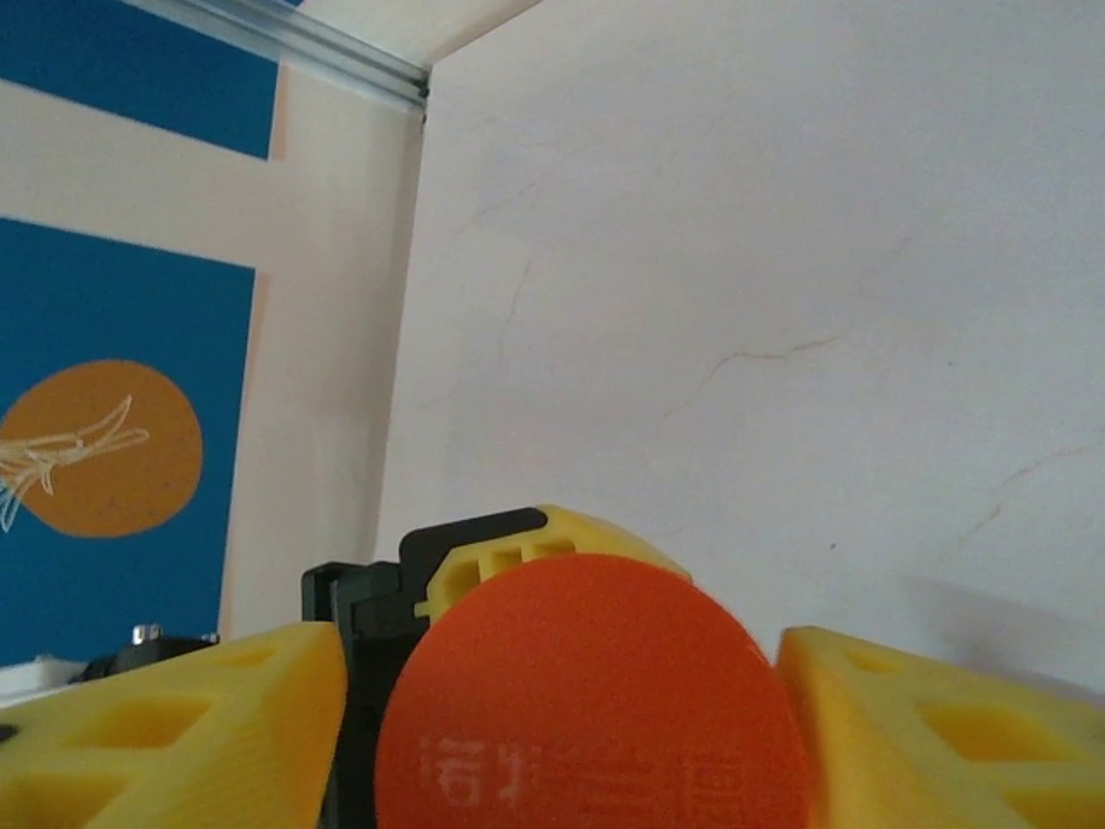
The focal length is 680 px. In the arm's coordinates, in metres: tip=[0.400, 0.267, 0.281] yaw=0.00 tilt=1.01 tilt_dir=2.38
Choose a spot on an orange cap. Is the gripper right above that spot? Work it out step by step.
Orange cap: at (589, 691)
Where the gripper would land: (558, 657)
Offset right in the picture ≈ 0.019 m
Offset up in the picture ≈ 0.001 m
Picture right, in the arm's axes = (cos(yaw), sin(yaw)) = (cos(0.00), sin(0.00)) = (1.000, 0.000)
Picture up, in the arm's axes = (-sin(yaw), cos(yaw)) = (0.000, 1.000)
Move = offset right × picture right + offset up × picture up = 0.019 × (1.000, 0.000) + 0.001 × (0.000, 1.000) = (0.019, 0.001) m
New position = tip + move = (0.400, 0.267) + (0.019, 0.001) = (0.419, 0.268) m
Length of the move = √(0.019² + 0.001²) = 0.019 m
Lined up (within 0.02 m)? 0.019 < 0.02, so yes
